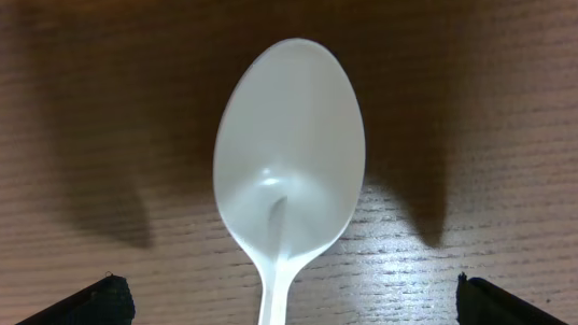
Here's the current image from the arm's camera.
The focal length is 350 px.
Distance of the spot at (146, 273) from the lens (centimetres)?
11.3 cm.

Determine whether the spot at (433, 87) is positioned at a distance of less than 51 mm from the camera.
No.

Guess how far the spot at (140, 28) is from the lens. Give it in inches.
3.4 in.

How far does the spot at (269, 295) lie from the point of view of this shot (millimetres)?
114 mm.

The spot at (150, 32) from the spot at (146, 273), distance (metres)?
0.074 m.

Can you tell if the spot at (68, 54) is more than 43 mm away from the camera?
Yes.

